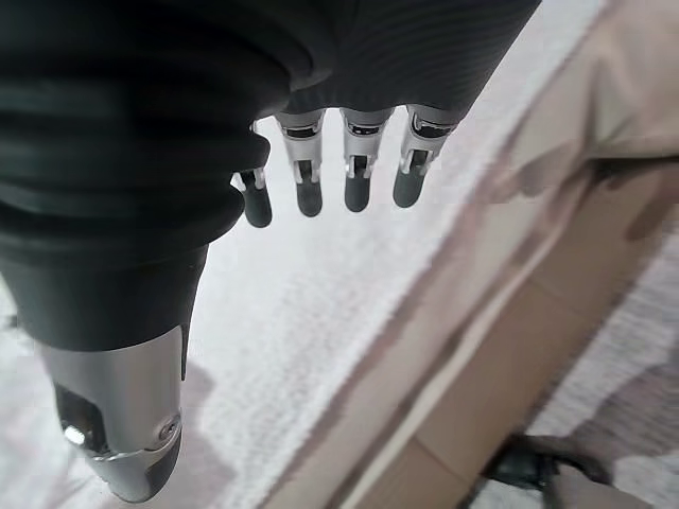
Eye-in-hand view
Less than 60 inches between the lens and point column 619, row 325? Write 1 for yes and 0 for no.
1
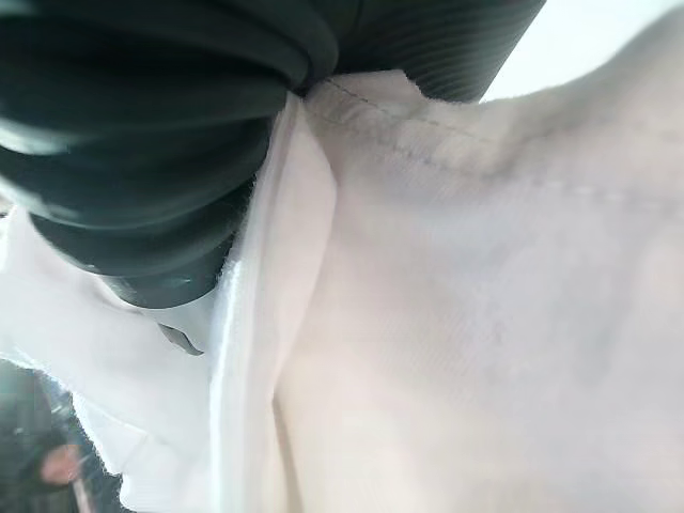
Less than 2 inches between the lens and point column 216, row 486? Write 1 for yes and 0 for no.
0
